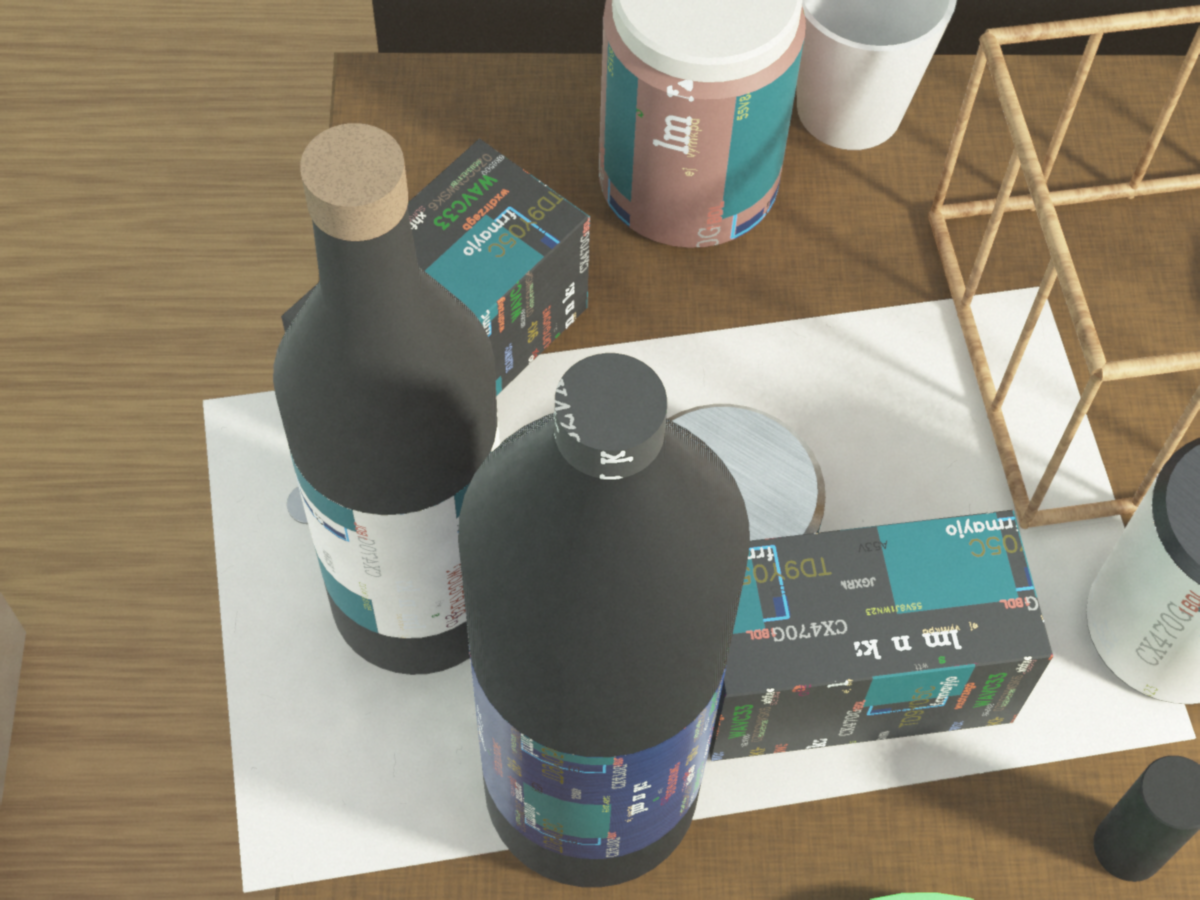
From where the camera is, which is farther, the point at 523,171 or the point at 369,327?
the point at 523,171

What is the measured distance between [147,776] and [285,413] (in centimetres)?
101.0

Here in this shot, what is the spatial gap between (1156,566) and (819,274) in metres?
0.24

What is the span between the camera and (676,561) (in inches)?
20.95

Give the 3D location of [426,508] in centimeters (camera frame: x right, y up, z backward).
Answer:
(-6.1, -2.1, -66.0)

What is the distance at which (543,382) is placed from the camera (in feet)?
2.82

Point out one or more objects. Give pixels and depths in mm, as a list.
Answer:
- bottle (383,410): 613 mm

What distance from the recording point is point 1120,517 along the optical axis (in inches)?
32.80

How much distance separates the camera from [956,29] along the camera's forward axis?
1.29 m

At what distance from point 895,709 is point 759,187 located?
0.26 m

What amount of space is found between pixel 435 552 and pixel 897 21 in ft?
1.28

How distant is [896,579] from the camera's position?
734mm

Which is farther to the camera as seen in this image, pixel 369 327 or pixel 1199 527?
pixel 1199 527

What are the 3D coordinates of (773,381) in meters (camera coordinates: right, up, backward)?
(0.080, 0.031, -0.863)

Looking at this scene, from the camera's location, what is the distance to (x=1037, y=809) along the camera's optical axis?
769 millimetres

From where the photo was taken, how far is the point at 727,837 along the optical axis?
761 millimetres

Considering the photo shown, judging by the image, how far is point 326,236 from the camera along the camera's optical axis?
1.827ft
